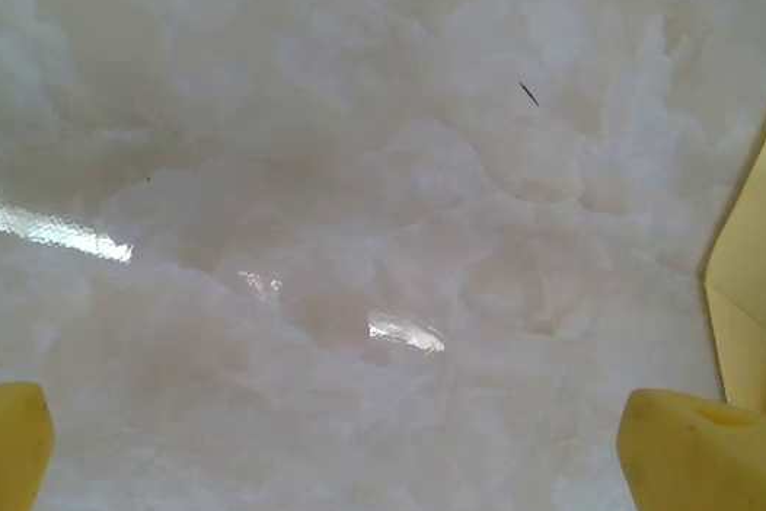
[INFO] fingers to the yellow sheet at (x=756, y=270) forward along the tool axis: 0.11 m
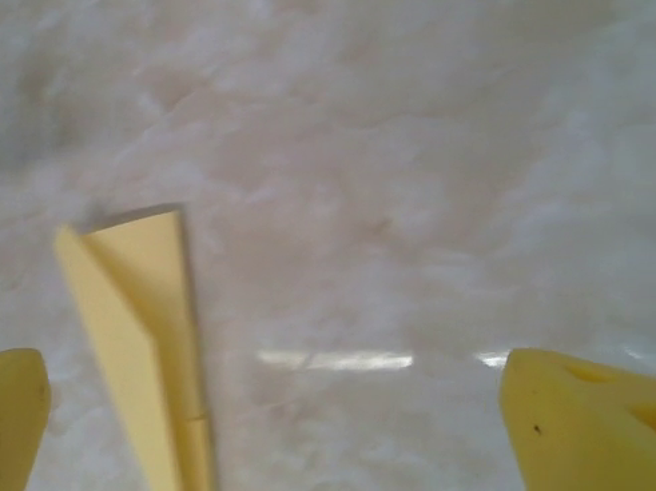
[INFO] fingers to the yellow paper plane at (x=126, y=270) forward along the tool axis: 0.16 m
